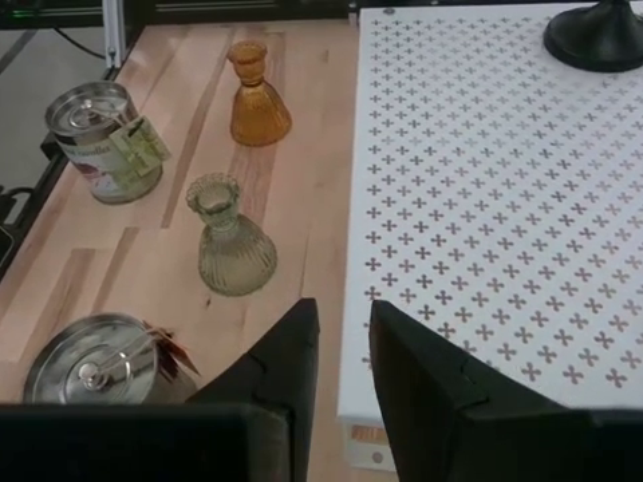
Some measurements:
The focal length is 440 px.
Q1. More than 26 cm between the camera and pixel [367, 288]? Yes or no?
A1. no

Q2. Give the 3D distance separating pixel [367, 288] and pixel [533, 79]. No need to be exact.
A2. about 19 cm

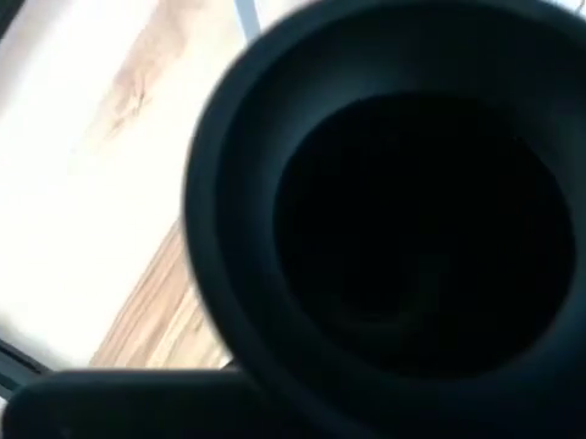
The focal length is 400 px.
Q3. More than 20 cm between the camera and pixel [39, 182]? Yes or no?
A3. yes

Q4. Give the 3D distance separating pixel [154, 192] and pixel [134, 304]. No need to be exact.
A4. about 8 cm

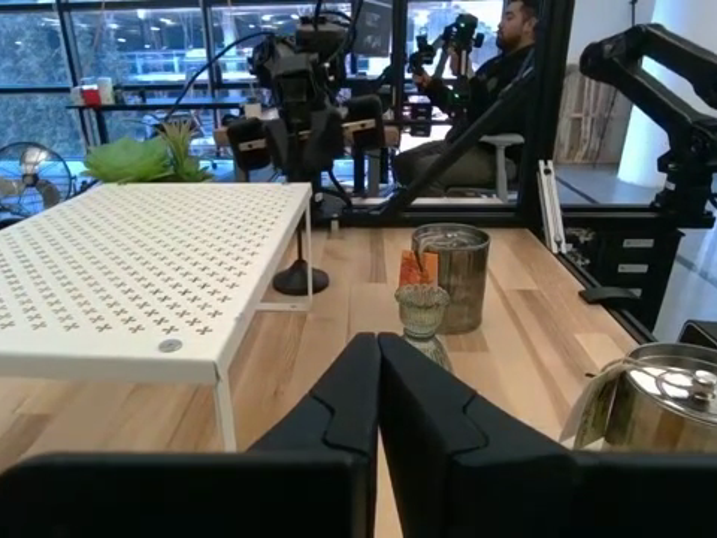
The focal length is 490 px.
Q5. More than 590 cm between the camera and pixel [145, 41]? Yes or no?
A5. no

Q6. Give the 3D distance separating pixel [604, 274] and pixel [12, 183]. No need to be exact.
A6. about 361 cm

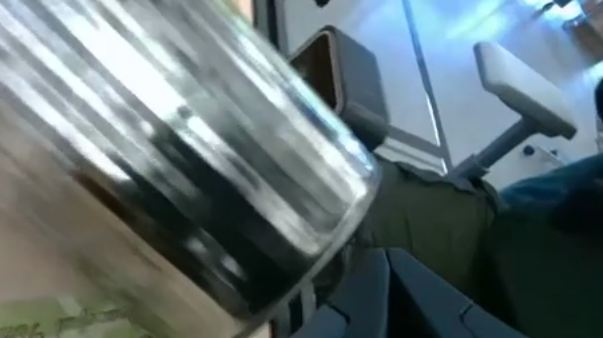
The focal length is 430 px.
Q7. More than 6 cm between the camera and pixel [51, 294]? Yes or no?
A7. yes

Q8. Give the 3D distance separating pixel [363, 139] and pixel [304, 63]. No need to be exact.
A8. about 4 cm

